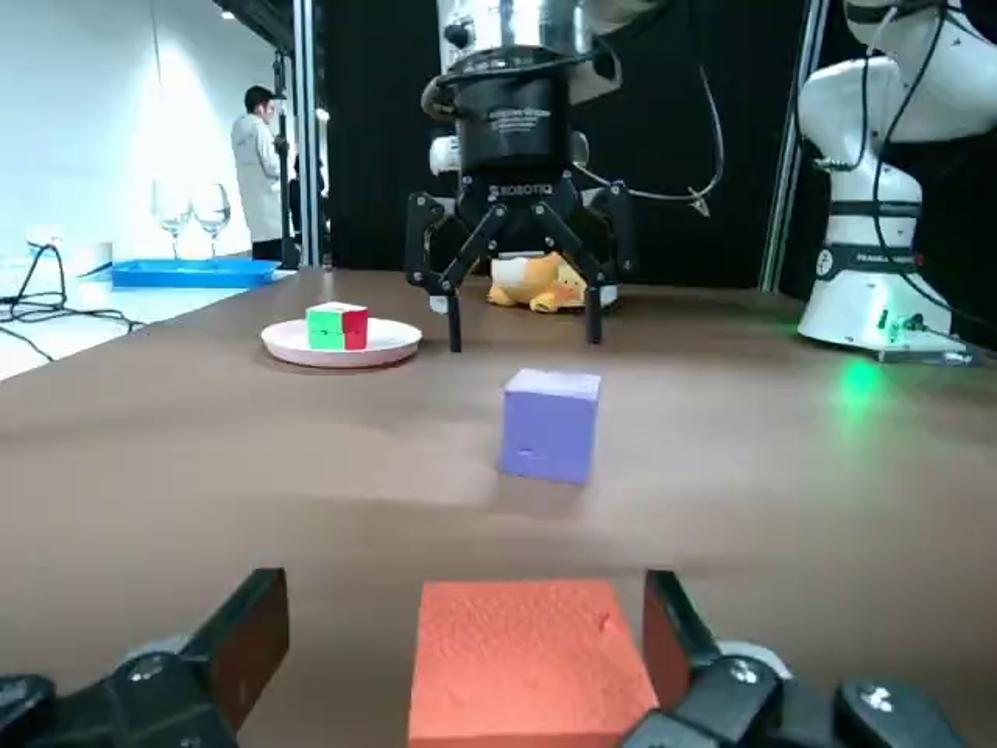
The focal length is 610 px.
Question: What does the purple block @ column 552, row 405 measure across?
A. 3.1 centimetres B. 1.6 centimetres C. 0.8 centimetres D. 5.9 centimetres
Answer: D

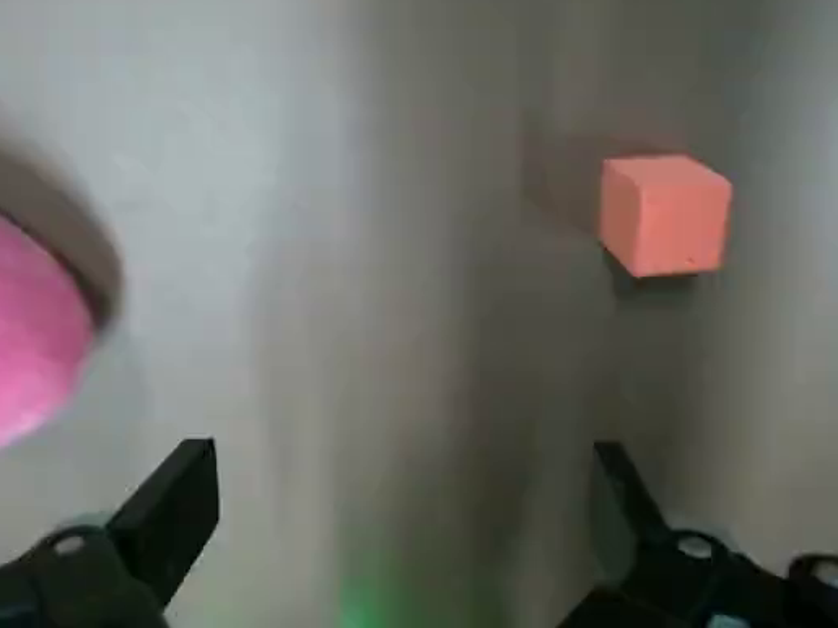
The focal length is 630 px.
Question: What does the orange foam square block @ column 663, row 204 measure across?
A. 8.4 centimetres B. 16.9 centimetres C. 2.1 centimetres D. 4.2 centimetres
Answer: A

